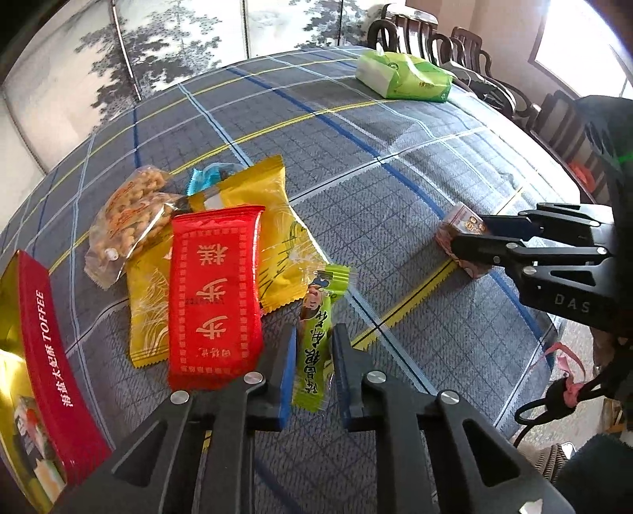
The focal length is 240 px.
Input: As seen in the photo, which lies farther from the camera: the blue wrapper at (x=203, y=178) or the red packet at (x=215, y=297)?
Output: the blue wrapper
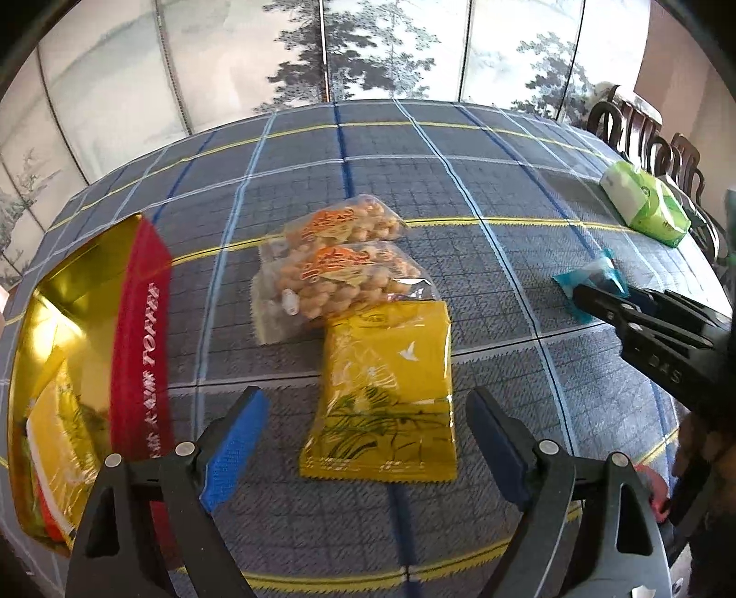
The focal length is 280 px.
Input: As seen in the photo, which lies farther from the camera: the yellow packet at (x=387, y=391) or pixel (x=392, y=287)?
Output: pixel (x=392, y=287)
